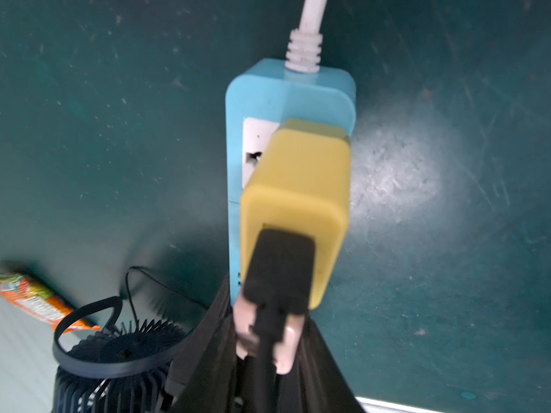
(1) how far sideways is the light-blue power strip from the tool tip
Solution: 0.3 centimeters right
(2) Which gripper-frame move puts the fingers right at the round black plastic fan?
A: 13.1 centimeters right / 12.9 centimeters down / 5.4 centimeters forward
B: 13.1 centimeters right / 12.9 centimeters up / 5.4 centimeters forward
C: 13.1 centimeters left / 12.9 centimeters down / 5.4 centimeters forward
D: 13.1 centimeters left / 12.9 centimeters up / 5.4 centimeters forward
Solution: C
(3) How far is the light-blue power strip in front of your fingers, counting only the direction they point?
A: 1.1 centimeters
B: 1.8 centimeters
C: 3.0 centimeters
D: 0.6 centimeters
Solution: C
